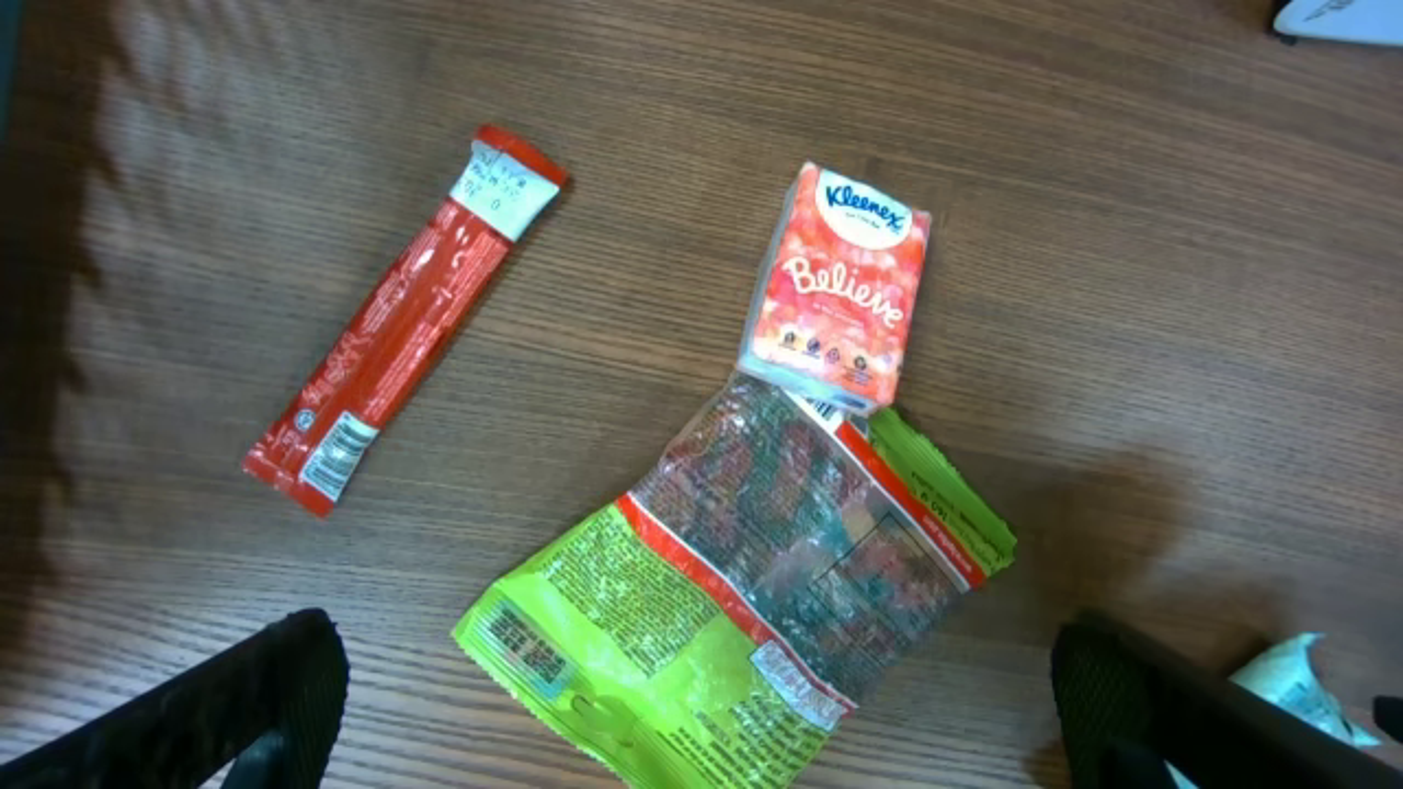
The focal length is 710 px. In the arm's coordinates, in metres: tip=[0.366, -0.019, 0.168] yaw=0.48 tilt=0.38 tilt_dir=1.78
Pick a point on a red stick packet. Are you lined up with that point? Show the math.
Red stick packet: pixel (303, 456)
Going straight down, the gripper lands at: (651, 443)
Gap right in the picture ~ -0.124 m
Gap up in the picture ~ -0.003 m
Picture right, in the arm's axes = (cos(yaw), sin(yaw)) = (cos(0.48), sin(0.48)) = (0.887, 0.462)
Picture up, in the arm's axes = (-sin(yaw), cos(yaw)) = (-0.462, 0.887)
Move = gap right * picture right + gap up * picture up = -0.124 * (0.887, 0.462) + (-0.003) * (-0.462, 0.887) = (-0.109, -0.060) m
New position = tip + move = (0.366, -0.019) + (-0.109, -0.060) = (0.257, -0.079) m
Length of the move = sqrt((-0.109)**2 + (-0.060)**2) = 0.124 m
Lined up (within 0.02 m)? 0.124 >= 0.02, so no
